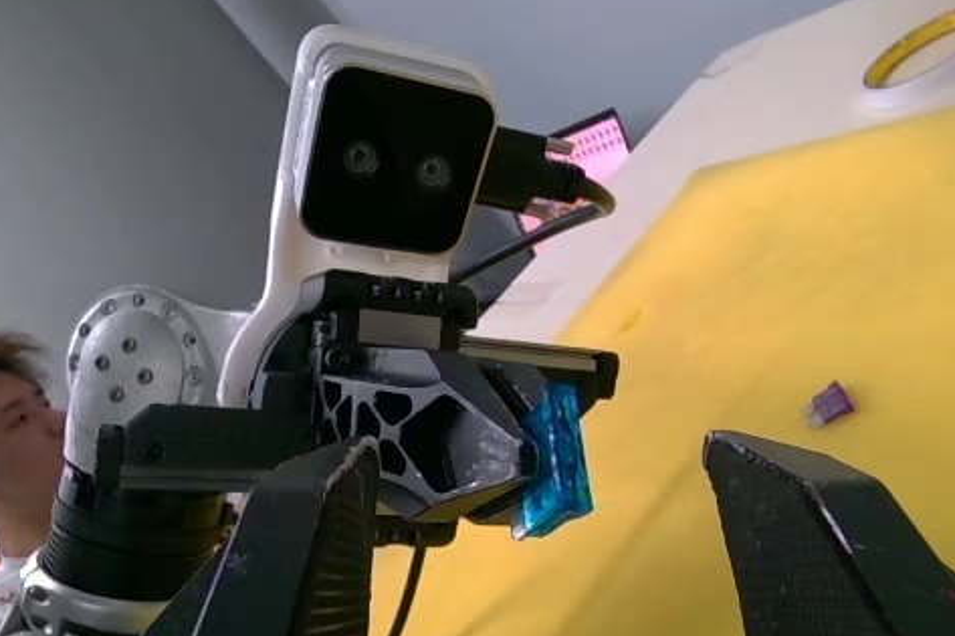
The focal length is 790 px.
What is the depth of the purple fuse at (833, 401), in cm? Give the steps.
Actual span ≈ 1.9 cm
Opposite edges: (806, 416), (849, 394)
Apparent span = sqrt((849 - 806)^2 + (416 - 394)^2) = 48 px
Distance from the camera = focal length * actual span / apparent span = 790 * 1.9 / 48 = 31.3 cm
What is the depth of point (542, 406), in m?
0.127
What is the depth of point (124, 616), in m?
0.266
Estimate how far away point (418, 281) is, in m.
0.190
